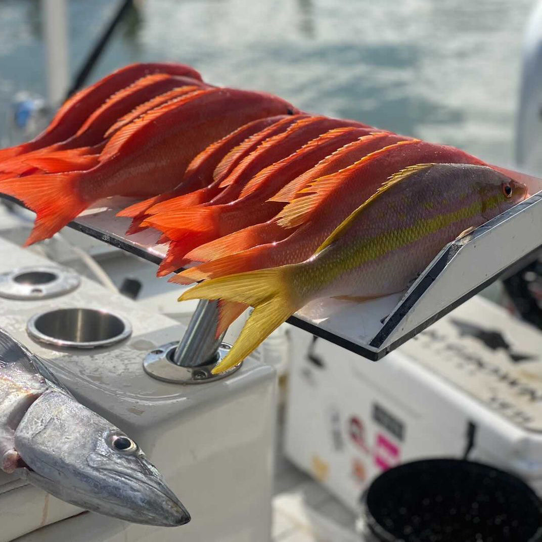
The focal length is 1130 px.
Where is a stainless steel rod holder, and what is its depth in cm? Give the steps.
Pixel: (192, 352)
Edges: (158, 378), (218, 323)
Apparent size = sqrt((218 - 158)^2 + (378 - 323)^2) = 81 px
Physical size ≈ 8.0 cm
Depth = focal length * physical size / apparent size = 1130 * 8.0 / 81 = 111.6 cm
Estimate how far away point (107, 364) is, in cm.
112.4
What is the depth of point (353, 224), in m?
0.914
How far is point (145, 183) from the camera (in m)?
1.069
